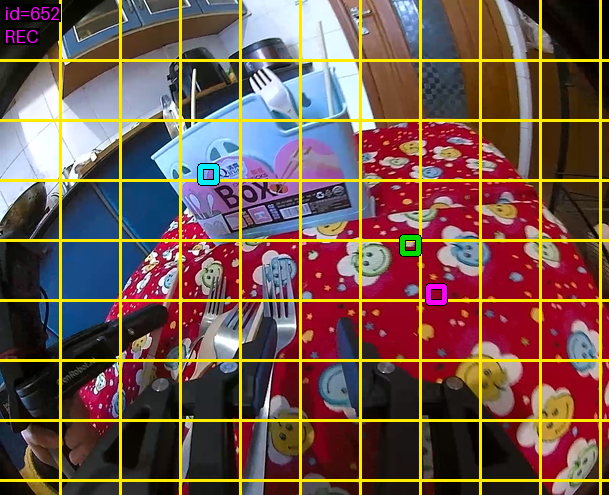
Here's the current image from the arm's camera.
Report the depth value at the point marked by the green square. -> 6.0 inches
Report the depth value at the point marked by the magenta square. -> 5.0 inches
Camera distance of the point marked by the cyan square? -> 7.2 inches
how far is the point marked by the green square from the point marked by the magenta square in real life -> 1.6 inches
